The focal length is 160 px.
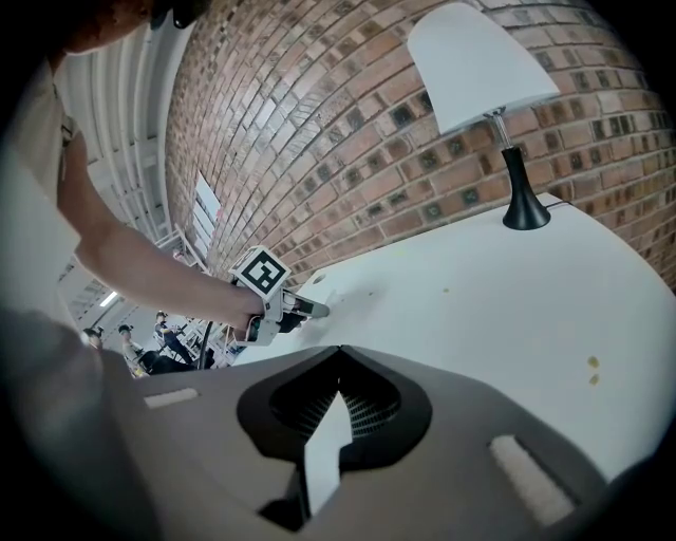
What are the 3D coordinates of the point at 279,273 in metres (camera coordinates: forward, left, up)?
(0.246, 0.096, -0.006)

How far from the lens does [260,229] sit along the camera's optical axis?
74.5 centimetres

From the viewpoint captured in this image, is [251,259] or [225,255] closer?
[251,259]

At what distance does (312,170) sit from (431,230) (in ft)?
1.298

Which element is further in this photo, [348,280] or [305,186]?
[305,186]

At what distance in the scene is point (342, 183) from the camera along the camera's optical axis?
435 millimetres

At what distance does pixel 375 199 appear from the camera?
420 mm

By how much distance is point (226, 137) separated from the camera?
496 millimetres

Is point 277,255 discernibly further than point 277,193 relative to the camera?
Yes

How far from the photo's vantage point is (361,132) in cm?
32.8

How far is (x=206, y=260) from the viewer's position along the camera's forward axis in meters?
1.620

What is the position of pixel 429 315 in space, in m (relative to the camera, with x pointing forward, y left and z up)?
(0.193, -0.121, -0.062)

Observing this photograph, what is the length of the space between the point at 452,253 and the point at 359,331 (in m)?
0.225

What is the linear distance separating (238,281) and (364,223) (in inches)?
15.13

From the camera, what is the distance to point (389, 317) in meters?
0.235

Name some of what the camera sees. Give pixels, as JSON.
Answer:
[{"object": "table", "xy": [507, 306]}, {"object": "tissue", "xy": [321, 300]}]

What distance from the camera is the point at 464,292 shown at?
0.605ft

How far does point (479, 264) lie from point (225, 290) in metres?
0.395
